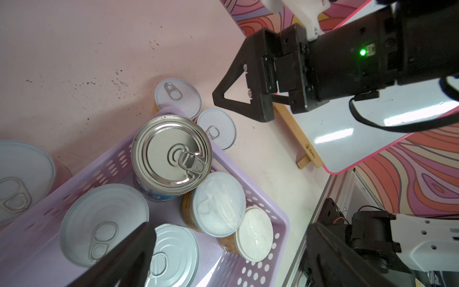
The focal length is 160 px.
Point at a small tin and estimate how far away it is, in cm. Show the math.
Position in the image: (171, 153)
Endpoints: (167, 115), (176, 196)
Span in the image = √((176 − 167)² + (196 − 115)²) = 81 px
Physical span ≈ 8.6 cm
Distance = focal length × physical span / span in the image = 160 × 8.6 / 81 = 17.0 cm
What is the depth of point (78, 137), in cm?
22.9
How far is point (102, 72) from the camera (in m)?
0.276
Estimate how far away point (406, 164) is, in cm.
47.2
